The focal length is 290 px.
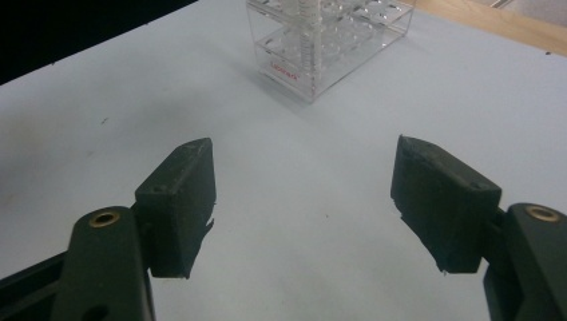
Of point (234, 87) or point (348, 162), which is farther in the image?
point (234, 87)

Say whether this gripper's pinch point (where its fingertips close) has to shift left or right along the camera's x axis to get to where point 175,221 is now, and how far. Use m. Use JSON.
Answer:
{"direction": "left", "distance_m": 0.035}

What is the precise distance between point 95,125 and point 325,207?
0.235m

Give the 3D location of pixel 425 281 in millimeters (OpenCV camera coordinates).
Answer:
(85, 72, 171)

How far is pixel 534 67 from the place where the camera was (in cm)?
27.3

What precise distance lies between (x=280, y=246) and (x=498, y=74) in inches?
10.24

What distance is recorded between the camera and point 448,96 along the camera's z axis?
261mm

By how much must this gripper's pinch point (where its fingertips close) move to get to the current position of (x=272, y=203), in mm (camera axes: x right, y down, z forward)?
(-17, 25, 100)

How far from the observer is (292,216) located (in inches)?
8.07

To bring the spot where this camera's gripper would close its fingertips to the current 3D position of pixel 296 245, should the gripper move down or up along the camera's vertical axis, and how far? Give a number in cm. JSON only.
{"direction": "down", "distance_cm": 5.0}

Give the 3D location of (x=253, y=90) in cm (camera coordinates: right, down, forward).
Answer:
(-3.0, -7.0, 29.1)

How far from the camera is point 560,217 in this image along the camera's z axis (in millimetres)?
65

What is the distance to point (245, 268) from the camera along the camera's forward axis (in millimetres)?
186

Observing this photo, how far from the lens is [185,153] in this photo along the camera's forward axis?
0.092 meters

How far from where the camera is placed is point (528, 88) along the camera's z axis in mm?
257

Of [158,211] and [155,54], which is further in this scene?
[155,54]

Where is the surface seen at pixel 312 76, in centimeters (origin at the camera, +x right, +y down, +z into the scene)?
(2.5, -7.1, 24.9)

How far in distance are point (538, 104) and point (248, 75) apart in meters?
0.264

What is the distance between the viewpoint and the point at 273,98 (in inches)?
11.05

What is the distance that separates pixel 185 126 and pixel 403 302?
0.221 metres

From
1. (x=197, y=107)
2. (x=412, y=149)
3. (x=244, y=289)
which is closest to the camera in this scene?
(x=412, y=149)

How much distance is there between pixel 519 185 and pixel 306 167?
150mm

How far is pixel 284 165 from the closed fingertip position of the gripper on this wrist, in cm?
12.0

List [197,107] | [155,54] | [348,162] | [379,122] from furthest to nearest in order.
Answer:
1. [155,54]
2. [197,107]
3. [379,122]
4. [348,162]

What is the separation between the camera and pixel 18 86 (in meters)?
0.331

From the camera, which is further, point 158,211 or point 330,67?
point 330,67

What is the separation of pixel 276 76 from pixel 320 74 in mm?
52
